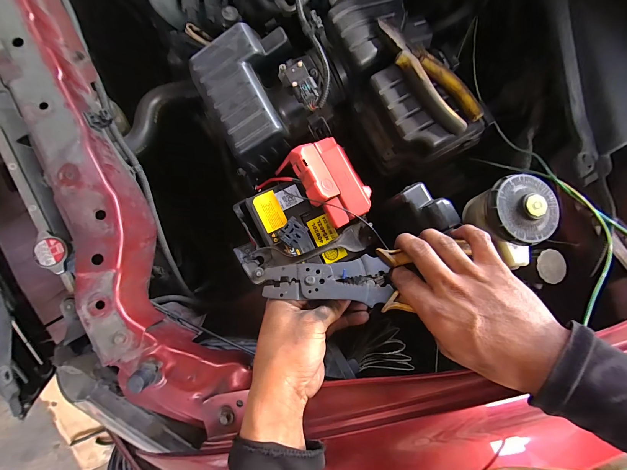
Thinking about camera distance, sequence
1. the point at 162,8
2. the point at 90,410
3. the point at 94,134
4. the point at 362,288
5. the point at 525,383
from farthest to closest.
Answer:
the point at 162,8 > the point at 94,134 > the point at 90,410 > the point at 362,288 > the point at 525,383

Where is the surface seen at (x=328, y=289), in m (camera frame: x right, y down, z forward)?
(0.015, 0.054, 0.283)

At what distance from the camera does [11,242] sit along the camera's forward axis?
1.845 ft

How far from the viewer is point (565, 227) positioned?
0.352 metres

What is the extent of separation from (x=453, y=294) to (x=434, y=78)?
9.94 inches

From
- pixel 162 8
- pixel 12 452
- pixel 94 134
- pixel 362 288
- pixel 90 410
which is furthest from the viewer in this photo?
pixel 12 452

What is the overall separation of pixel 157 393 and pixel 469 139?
472 mm

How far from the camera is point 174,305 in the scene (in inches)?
18.01

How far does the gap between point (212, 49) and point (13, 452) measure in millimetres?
1374

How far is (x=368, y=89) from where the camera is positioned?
13.90 inches

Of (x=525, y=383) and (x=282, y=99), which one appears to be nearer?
(x=525, y=383)

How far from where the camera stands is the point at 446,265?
25.0 centimetres

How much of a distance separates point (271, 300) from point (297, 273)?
0.037 m

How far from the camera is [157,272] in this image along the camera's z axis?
0.481 meters

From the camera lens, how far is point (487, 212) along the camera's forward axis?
0.287 metres

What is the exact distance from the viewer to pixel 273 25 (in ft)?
1.287

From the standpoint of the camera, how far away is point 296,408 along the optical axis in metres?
0.240

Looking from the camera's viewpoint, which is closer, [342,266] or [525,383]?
[525,383]

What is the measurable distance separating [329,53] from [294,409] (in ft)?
1.316

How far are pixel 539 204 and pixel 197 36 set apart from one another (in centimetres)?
52.3

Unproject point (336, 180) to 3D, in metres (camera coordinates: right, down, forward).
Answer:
(0.030, -0.069, 0.360)

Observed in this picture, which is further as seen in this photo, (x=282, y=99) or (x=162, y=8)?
(x=162, y=8)

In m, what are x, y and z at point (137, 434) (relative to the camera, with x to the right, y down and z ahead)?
(-0.202, 0.229, 0.323)
